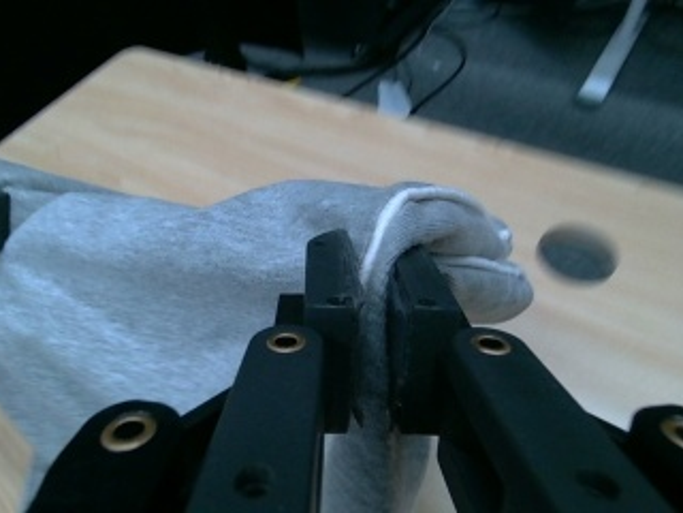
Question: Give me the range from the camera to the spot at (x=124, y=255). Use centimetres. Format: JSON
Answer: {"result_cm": 12.2}

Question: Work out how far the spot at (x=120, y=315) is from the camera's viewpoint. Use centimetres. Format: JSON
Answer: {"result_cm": 13.2}

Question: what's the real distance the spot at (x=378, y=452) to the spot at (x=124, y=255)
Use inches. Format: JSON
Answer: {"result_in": 3.3}

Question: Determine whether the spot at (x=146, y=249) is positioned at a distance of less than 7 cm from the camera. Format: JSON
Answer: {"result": false}

